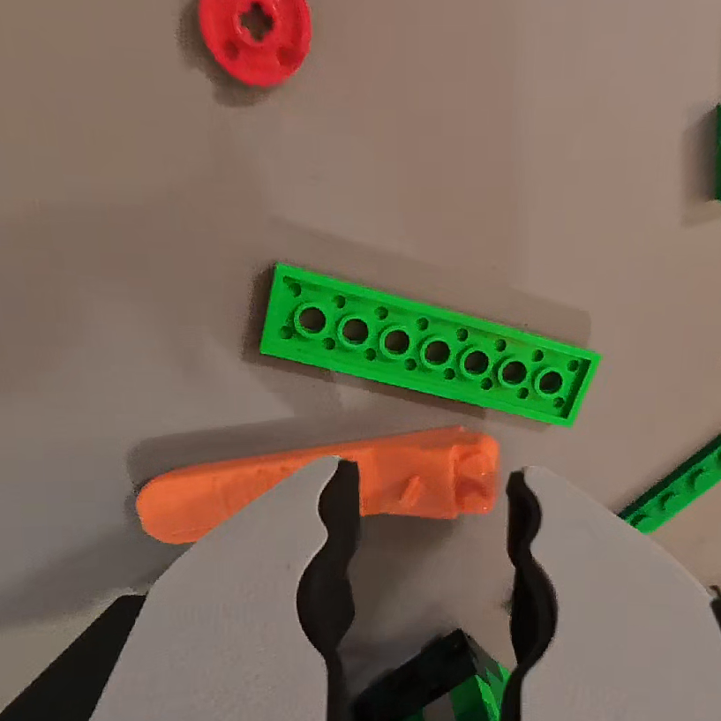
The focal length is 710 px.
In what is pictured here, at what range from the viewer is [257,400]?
0.144 meters

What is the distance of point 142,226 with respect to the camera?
0.438 feet

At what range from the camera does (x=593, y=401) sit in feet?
0.491

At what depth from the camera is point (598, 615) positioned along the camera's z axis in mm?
83

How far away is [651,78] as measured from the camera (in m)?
0.132

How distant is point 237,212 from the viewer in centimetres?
13.4

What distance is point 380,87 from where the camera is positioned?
0.426 ft

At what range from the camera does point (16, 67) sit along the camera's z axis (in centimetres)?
12.6

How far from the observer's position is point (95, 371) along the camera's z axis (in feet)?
0.462
